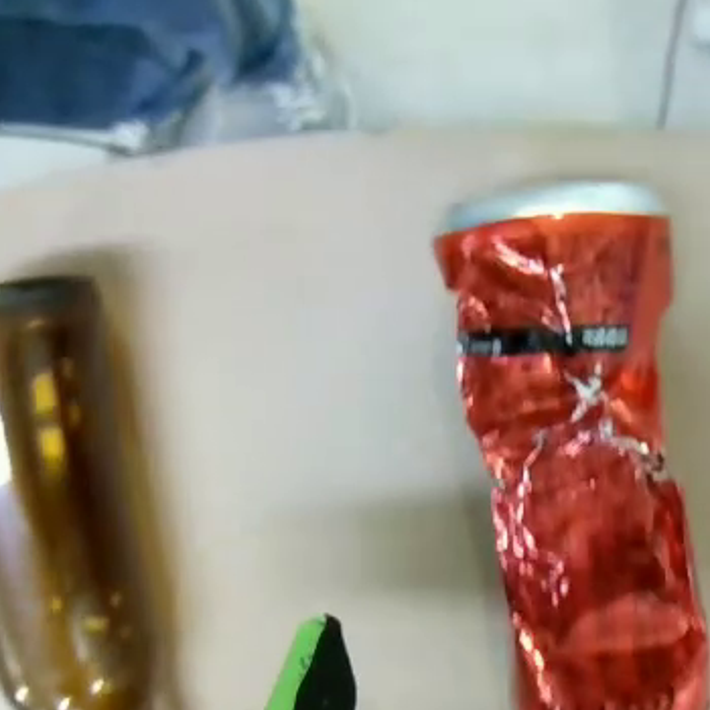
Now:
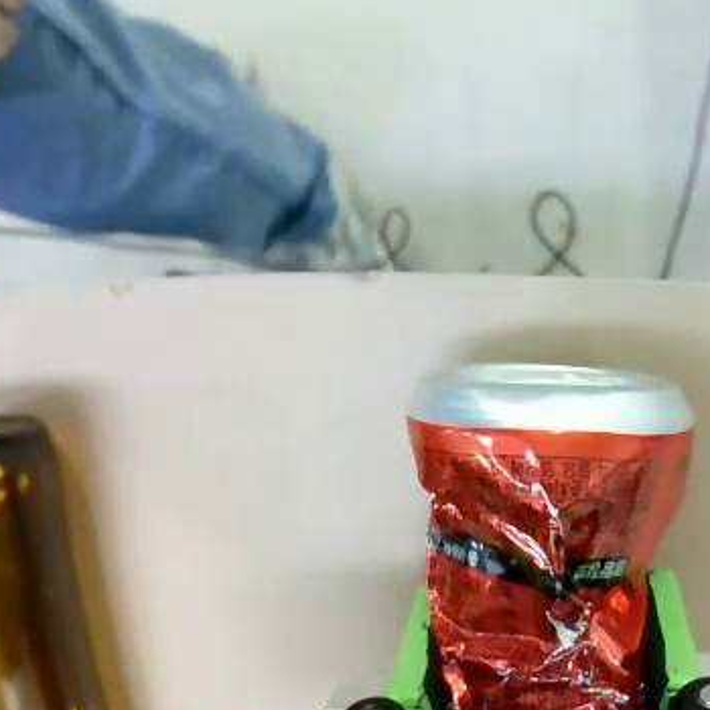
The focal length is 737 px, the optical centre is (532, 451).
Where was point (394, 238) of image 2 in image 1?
hidden
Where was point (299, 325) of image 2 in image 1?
[324, 180]
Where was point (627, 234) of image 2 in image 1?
hidden
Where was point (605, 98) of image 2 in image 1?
[573, 46]
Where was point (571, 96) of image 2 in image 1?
[539, 46]
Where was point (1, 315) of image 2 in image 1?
[45, 199]
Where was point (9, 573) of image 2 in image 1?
[56, 417]
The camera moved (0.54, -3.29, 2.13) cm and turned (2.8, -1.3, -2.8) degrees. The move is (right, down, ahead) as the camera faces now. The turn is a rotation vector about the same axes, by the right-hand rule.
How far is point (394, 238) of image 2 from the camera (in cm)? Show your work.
Match in image 1: hidden, so can't triangulate
Depth by eye ≈ 95.7 cm
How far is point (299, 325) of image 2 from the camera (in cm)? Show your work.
Match in image 1: (324, 180)
Lens distortion: too large to triangulate
Depth by eye ≈ 14.6 cm
